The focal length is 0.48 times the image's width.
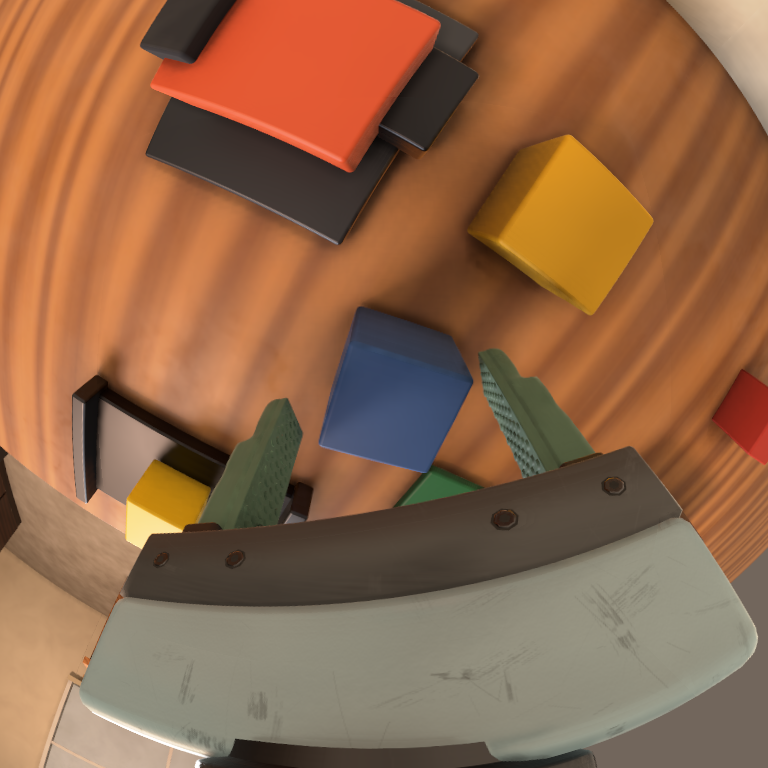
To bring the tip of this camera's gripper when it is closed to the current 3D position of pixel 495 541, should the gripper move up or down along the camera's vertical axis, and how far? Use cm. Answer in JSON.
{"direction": "down", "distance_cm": 2.0}

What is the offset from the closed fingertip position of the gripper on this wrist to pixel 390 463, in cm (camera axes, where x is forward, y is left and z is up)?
(0.2, -0.2, -3.0)

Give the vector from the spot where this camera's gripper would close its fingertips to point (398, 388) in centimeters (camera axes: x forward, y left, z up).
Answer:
(-1.5, -0.5, 0.3)

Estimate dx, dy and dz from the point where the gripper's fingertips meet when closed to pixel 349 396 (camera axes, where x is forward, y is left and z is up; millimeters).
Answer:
(-14, 14, 0)

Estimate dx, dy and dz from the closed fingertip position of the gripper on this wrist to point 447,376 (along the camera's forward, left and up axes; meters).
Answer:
(-0.017, -0.023, 0.007)

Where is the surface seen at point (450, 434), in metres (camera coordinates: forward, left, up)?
(0.209, -0.039, -0.029)

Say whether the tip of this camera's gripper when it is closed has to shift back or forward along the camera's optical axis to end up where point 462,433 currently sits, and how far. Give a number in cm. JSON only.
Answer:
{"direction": "forward", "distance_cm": 5.6}

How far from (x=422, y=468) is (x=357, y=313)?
0.07 metres

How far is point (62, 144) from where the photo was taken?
4.68 inches

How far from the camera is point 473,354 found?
0.609 feet

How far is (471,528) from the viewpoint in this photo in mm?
56

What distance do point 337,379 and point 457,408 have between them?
0.158 feet

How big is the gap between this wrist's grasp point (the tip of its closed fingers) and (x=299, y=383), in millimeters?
61

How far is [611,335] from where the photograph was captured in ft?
0.59

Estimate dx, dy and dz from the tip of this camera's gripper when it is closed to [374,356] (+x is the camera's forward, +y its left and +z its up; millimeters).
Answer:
(-21, 4, 15)

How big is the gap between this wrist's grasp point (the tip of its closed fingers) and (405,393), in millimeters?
16

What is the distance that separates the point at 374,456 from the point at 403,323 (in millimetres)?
63

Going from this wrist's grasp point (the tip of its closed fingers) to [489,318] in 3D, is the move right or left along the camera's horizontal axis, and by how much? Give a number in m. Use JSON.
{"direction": "right", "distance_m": 0.052}

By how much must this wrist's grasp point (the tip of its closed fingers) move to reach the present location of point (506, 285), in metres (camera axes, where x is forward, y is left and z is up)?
(0.016, -0.059, 0.053)

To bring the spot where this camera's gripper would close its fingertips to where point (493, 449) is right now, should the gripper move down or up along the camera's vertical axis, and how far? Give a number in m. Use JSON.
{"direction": "down", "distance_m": 0.036}
